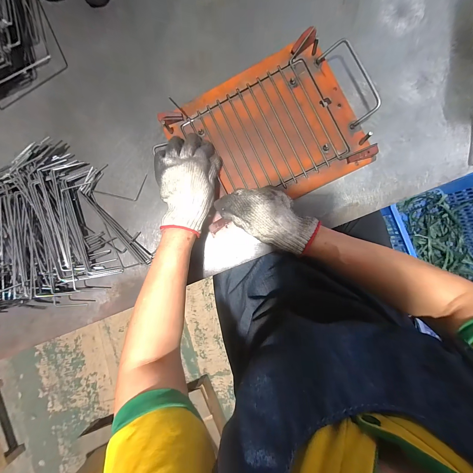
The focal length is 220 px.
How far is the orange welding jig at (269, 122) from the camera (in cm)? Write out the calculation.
Edge pixels: (164, 136), (347, 40)
True size: about 36.0 cm
Size in pixels = sqrt((347 - 164)^2 + (136 - 40)^2) = 207 px
Distance from the camera = focal length * true size / size in pixels = 220 * 36.0 / 207 = 38.3 cm
